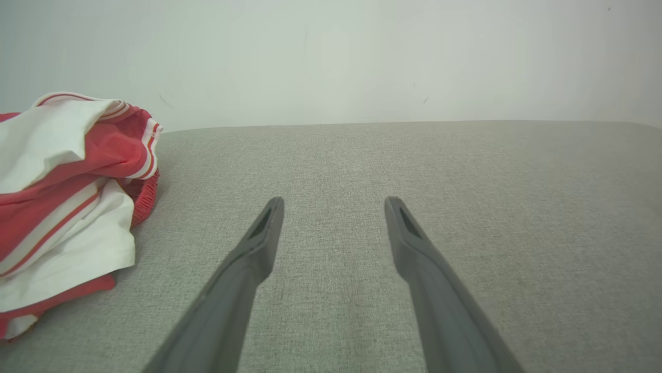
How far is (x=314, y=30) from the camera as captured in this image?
50.1 centimetres

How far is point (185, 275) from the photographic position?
0.20 metres

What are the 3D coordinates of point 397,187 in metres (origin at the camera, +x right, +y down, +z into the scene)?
(0.072, -0.012, 0.272)

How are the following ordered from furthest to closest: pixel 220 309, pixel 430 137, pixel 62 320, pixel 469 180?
pixel 430 137 > pixel 469 180 > pixel 62 320 > pixel 220 309

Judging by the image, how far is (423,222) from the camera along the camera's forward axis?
232 mm

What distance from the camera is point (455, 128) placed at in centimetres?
41.4

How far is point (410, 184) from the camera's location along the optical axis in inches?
10.86

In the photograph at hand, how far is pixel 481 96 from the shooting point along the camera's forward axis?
595mm

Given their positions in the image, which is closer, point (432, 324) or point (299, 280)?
point (432, 324)

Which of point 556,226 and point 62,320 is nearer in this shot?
point 62,320

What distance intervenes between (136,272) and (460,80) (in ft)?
2.24

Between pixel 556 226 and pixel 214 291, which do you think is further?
pixel 556 226

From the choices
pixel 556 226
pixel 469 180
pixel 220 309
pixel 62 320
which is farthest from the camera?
pixel 469 180

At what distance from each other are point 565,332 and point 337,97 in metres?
0.55

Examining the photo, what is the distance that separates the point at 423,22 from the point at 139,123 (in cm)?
54.5

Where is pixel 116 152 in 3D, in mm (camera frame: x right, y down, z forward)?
(-196, -42, 219)

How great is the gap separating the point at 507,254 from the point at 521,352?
0.252 feet

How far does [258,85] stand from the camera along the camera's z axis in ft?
1.82

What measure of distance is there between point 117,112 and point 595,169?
0.55m

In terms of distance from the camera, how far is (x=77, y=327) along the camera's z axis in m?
0.17

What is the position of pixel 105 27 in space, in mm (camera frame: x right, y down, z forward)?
(-453, -342, 464)

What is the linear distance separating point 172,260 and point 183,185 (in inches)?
4.45

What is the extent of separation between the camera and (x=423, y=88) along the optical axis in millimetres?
580
